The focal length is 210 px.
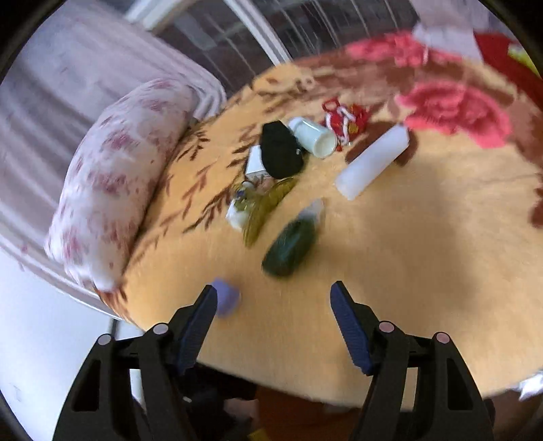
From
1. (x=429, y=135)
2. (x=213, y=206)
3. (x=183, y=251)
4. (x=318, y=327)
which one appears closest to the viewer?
(x=318, y=327)

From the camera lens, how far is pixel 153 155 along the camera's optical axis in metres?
0.444

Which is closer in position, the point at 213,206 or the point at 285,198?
the point at 285,198

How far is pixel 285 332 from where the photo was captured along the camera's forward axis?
149 mm

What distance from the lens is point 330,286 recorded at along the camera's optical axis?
0.494 feet

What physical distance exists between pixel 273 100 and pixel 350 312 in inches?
18.74

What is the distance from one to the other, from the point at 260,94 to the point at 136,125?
33.6 cm

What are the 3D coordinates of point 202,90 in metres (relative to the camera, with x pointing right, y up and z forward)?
(-0.239, 0.492, 0.553)

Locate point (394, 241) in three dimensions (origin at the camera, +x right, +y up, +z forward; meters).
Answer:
(0.102, -0.005, 0.155)

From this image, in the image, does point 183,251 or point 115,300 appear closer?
point 183,251

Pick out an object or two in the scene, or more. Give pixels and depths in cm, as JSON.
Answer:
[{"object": "bed", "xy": [390, 265], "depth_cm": 14.3}]

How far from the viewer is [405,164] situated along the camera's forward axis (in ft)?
0.639

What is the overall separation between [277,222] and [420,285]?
0.158 metres

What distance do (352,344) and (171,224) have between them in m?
0.370

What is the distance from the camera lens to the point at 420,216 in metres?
0.156

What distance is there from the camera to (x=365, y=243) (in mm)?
168

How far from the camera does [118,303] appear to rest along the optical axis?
1.077ft

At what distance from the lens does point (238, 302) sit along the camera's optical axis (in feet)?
0.606
